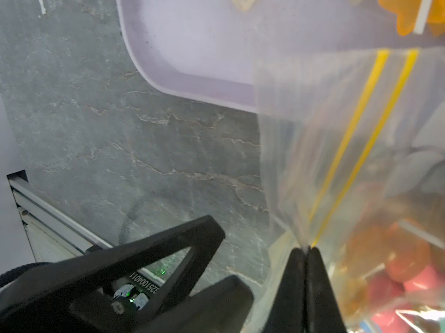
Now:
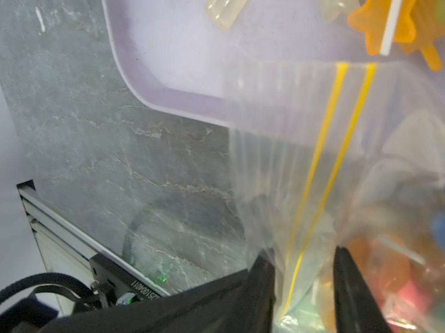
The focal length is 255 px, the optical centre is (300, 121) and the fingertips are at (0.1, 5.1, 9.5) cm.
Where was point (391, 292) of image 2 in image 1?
[407, 277]
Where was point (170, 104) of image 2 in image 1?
[183, 89]
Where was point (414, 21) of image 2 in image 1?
out of view
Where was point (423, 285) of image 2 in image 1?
[442, 269]
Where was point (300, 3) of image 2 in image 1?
out of view
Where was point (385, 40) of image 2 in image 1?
[418, 21]
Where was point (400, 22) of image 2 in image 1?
[435, 2]
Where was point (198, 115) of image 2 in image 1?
[214, 99]
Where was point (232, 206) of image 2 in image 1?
[242, 194]
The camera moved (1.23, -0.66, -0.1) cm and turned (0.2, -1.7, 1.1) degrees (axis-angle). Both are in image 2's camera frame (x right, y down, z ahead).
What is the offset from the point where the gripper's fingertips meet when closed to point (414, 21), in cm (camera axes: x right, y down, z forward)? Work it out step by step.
In image 1: out of view, so can't triangulate
Estimated depth ≈ 8.1 cm
Right of the camera ≈ 3.6 cm
Down from the camera ≈ -3.0 cm
From the fingertips = (right, down, depth) − fingertips = (3.6, -3.0, 8.1) − (0.1, 5.1, 9.5) = (3.5, -8.1, -1.4) cm
Would the fingertips close on that exact spot? no
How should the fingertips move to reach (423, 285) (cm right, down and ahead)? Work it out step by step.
In image 1: (442, 269)
Lens distortion: small
Corrected for the turn = (442, 269) rotated by (-0.2, 1.7, -1.1) degrees = (455, 270)
Parallax in x = 455 − 423 = 32 px
Pixels from centre = 455 − 300 = 155 px
Depth = (focal length × move right − pixels from centre × move ahead) ÷ parallax = (255 × 1.23 − 155 × (-0.1)) ÷ 32 = (313.65 − (-15.5)) ÷ 32 = 329.15 ÷ 32 = 10.3 cm
Right of the camera ≈ 5.0 cm
Down from the camera ≈ 6.2 cm
From the fingertips = (right, down, depth) − fingertips = (5.0, 6.2, 10.3) − (0.1, 5.1, 9.5) = (4.9, 1.1, 0.8) cm
Would the fingertips close on that exact spot? maybe
